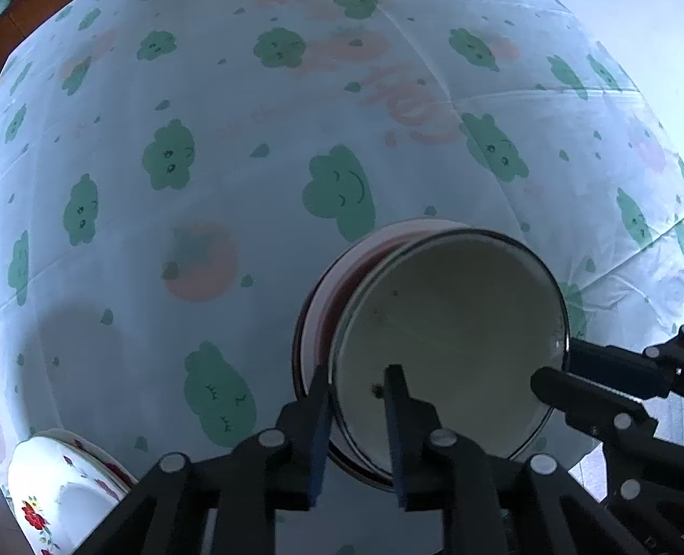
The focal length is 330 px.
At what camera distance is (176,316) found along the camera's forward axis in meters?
0.191

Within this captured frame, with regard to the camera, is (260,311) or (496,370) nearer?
(496,370)

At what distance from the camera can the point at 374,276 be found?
0.117 m

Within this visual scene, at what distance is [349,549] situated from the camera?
16.3cm

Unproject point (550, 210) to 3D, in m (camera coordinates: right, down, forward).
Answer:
(0.160, -0.054, 0.213)

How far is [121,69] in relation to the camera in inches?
9.16

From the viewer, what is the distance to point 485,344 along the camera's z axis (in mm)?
151

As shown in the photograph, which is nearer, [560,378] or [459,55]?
[560,378]

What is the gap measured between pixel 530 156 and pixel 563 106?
0.099 metres

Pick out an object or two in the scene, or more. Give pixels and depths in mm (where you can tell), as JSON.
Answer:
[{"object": "patterned tablecloth", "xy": [209, 141], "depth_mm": 215}, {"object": "white floral dish", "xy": [53, 495]}]

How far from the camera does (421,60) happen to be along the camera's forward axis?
236 mm

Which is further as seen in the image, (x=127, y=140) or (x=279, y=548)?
(x=127, y=140)

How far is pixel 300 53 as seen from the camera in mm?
233

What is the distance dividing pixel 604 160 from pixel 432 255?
260 millimetres

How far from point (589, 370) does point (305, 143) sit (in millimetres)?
218

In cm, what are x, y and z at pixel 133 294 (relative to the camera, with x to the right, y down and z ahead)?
(-14.4, 1.0, 19.3)

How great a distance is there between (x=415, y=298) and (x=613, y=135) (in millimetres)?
316

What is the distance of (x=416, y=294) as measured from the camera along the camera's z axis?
0.495 ft
